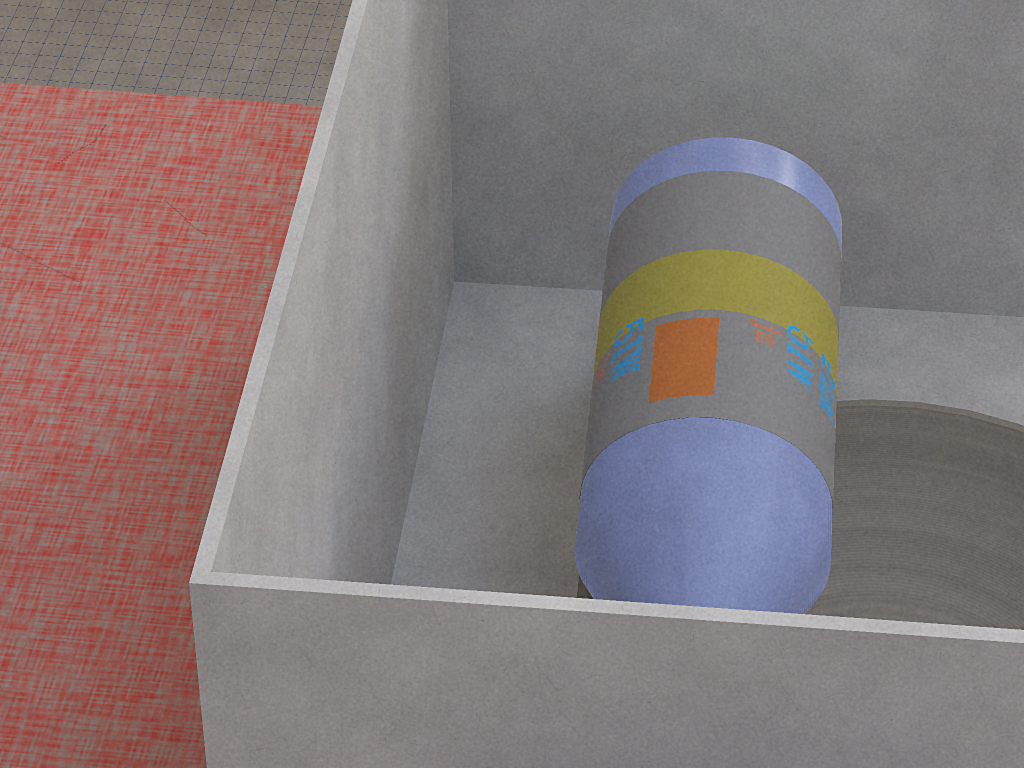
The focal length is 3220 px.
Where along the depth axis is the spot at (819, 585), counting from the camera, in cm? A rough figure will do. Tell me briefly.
Looks like 87 cm.
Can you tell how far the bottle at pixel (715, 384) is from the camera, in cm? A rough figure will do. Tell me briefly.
Maybe 87 cm.
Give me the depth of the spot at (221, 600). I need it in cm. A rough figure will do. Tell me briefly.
71 cm, roughly.
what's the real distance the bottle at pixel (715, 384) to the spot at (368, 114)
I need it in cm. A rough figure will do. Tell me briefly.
Best guess: 13 cm.
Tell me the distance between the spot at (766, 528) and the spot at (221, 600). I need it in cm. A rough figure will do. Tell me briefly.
That's roughly 19 cm.
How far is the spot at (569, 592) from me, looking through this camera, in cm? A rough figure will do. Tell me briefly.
Somewhere near 102 cm.
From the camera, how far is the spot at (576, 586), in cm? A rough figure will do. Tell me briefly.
About 102 cm from the camera.
